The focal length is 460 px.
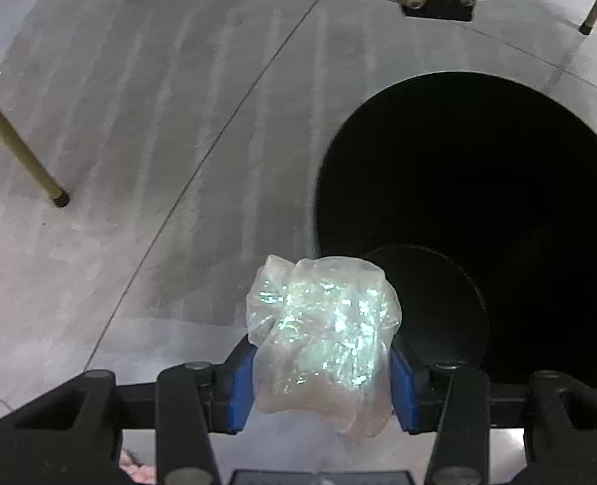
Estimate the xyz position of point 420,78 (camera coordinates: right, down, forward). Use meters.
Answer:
(0.077, -0.104, 0.272)

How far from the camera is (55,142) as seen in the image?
595 millimetres

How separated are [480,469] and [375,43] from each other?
68.5cm

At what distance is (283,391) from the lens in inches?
5.09

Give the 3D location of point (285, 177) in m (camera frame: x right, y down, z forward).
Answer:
(-0.016, -0.080, 0.564)

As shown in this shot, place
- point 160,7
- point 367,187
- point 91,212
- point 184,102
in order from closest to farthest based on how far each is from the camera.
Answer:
1. point 367,187
2. point 91,212
3. point 184,102
4. point 160,7

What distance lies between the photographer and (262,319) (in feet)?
0.436

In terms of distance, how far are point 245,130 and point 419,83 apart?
0.351 m

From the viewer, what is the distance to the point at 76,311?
503 mm

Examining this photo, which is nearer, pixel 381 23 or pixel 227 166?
pixel 227 166

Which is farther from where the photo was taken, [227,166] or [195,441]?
[227,166]

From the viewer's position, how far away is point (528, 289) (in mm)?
391

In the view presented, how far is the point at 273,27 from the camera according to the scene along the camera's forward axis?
666mm

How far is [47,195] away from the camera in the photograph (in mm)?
563

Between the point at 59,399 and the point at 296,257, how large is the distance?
44.4 cm

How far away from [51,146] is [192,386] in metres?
0.628

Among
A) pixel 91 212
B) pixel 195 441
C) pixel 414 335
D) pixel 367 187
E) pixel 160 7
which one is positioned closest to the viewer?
pixel 195 441

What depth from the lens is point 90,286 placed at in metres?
0.515

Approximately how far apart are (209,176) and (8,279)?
1.003ft

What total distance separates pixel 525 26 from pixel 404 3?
0.584 m

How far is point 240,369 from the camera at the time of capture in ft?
0.368

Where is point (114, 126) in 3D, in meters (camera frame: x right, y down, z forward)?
(-0.262, -0.163, 0.601)
